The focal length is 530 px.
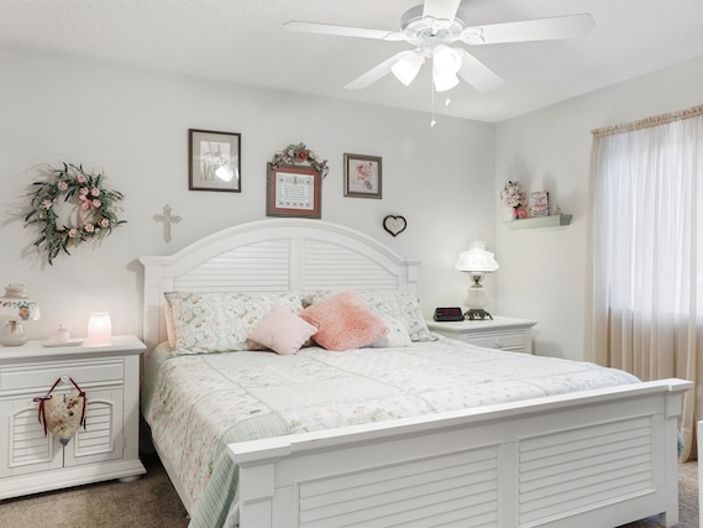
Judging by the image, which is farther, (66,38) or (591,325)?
(591,325)

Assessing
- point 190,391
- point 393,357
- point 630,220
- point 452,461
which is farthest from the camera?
point 630,220

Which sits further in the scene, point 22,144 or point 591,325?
point 591,325

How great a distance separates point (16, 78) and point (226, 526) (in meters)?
2.91

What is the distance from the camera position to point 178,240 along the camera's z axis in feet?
11.5

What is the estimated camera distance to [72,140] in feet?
10.6

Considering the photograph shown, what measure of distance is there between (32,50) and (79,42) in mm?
335

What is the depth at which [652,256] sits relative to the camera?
131 inches

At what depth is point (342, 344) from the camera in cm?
303

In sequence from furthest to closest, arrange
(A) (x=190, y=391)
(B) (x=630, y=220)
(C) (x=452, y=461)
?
(B) (x=630, y=220)
(A) (x=190, y=391)
(C) (x=452, y=461)

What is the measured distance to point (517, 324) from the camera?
13.1 ft

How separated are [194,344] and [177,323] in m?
0.19

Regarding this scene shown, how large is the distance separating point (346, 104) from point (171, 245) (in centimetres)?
168

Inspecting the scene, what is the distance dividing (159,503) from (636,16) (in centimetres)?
343

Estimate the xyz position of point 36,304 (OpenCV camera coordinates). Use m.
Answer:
(-1.71, 0.22, 2.90)

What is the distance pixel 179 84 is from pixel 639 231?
3.17m

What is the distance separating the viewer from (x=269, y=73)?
350cm

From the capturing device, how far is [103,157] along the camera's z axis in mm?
3311

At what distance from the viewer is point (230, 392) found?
2.07 metres

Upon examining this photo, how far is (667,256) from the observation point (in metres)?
3.25

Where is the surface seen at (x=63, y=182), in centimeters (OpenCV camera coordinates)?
(-169, -48, 313)

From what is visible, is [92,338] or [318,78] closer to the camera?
[92,338]

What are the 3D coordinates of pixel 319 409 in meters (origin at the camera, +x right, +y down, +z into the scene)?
(-0.11, 0.50, 1.80)
